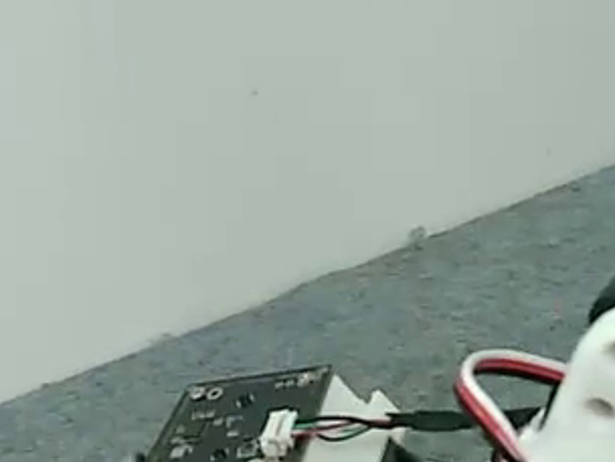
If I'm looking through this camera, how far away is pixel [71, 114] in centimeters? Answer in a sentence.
That's 48.3cm.
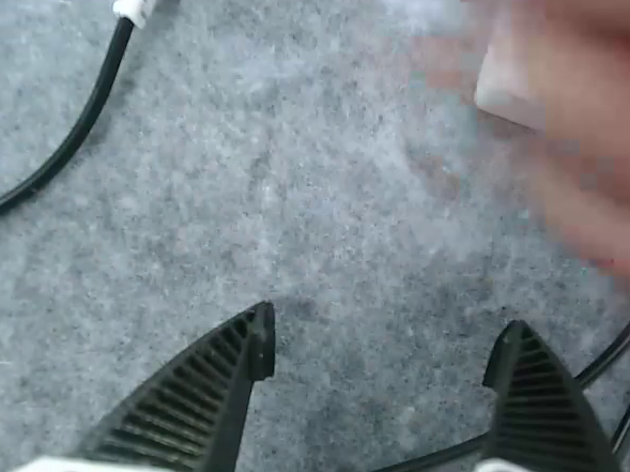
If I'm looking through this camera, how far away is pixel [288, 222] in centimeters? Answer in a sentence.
That's 13.6cm.
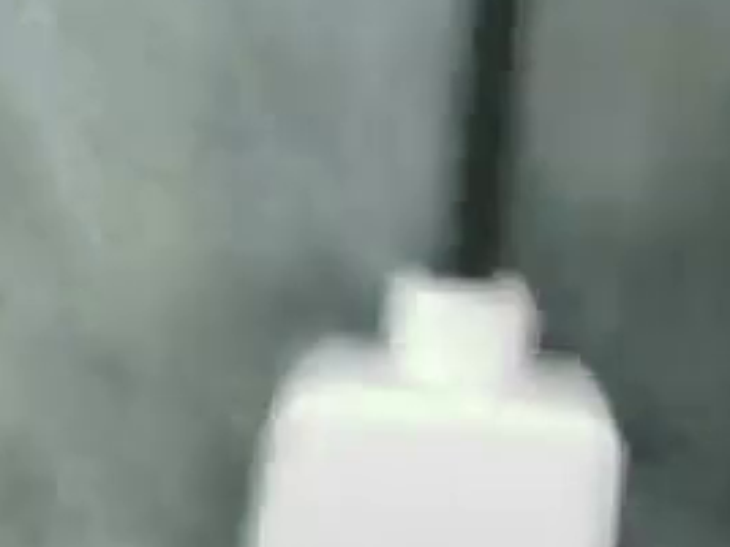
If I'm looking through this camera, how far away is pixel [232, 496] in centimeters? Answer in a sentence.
That's 11.9cm.
